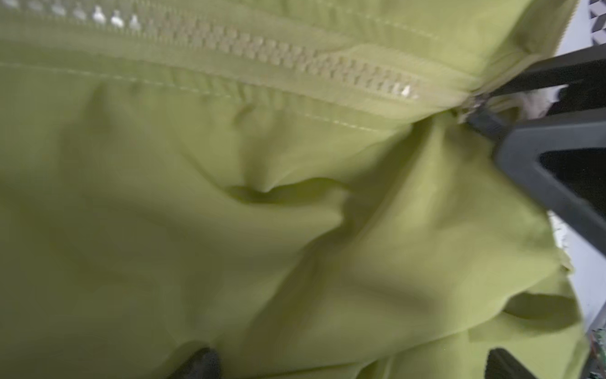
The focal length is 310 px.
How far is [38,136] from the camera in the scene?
7.4 cm

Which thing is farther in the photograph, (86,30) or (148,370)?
(148,370)

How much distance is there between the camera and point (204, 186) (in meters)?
0.087

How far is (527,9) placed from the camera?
0.100 m

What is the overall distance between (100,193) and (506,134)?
128 mm

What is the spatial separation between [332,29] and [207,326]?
0.087 metres

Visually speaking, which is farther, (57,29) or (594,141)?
(594,141)

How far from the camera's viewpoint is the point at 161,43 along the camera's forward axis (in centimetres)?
7.4

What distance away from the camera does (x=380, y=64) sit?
87 mm

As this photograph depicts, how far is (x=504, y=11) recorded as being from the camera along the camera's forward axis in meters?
0.094

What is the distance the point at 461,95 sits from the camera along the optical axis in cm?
11.0

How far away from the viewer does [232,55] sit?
0.262 feet

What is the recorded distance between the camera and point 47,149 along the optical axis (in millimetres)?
76

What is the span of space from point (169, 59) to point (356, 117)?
0.053 m

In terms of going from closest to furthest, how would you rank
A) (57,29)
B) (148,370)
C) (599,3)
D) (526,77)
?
(57,29) < (148,370) < (526,77) < (599,3)

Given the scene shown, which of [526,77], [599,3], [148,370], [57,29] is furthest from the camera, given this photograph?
[599,3]

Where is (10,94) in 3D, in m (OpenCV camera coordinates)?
(-0.057, -0.018, 0.069)

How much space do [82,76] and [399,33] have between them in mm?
80

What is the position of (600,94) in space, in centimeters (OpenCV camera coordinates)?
(13.6, -4.1, 12.3)

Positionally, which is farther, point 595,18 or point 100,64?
point 595,18

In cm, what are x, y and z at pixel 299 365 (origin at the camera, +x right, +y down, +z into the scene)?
(0.0, 5.2, 9.8)

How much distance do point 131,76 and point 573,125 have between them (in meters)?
0.130

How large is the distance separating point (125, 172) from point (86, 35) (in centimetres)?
2.8
